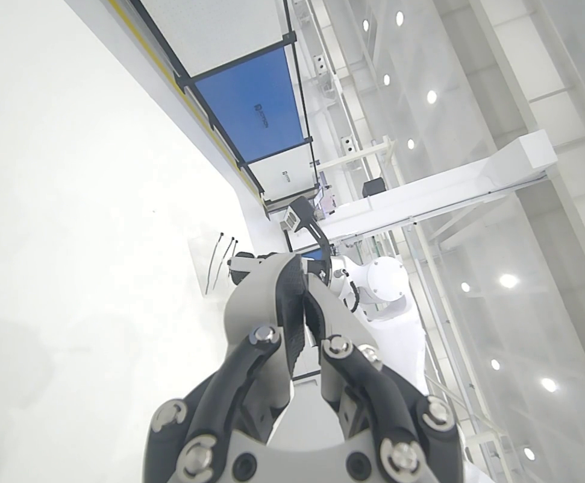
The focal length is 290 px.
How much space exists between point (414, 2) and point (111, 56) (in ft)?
16.014

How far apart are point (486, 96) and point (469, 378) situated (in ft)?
13.614

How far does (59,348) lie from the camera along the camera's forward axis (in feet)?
0.582

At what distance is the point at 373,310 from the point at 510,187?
133.57 inches

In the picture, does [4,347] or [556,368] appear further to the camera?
[556,368]

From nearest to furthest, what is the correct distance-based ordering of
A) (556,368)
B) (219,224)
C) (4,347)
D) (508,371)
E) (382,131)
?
(4,347) < (219,224) < (556,368) < (508,371) < (382,131)

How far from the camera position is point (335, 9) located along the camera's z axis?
541.5 cm

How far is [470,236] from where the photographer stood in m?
3.965

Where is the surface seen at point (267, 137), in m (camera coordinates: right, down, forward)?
(-0.235, -1.002, 2.826)

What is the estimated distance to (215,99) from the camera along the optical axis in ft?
7.740

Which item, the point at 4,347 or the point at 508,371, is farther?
the point at 508,371

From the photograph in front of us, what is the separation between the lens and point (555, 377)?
9.579 ft

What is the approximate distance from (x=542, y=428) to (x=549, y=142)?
141.24 inches

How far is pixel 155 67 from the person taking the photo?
6.172ft

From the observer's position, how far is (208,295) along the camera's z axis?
0.412 m

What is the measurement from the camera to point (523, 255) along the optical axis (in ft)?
10.333

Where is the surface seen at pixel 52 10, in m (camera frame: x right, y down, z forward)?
(-0.231, -0.221, 0.290)
